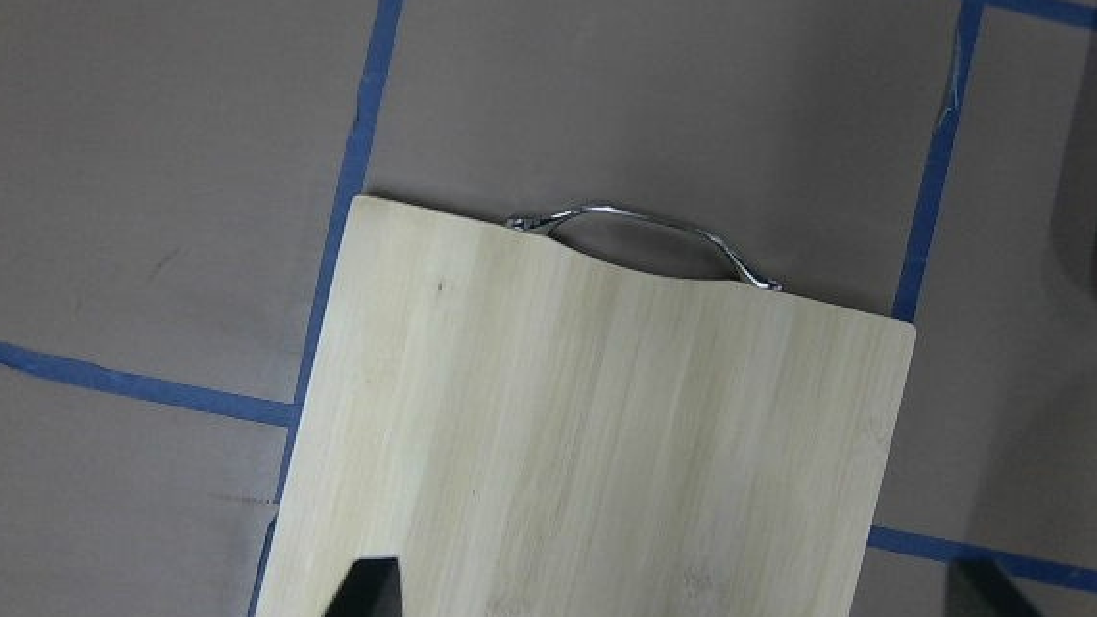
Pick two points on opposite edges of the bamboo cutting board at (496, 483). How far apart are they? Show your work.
Physical size ≈ 24.0 cm
Opposite edges: (299, 437), (858, 569)
Size in the image = √((858 - 299)² + (569 - 437)²) = 574 px
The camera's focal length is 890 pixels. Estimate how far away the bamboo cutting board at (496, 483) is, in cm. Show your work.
Depth = focal length · physical size / size in the image = 890 · 24.0 / 574 = 37.2 cm
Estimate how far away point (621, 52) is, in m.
0.379
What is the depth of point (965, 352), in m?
0.387
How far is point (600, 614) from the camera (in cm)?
37.3
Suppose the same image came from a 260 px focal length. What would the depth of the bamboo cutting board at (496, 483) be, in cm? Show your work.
Depth = focal length · physical size / size in the image = 260 · 24.0 / 574 = 10.9 cm
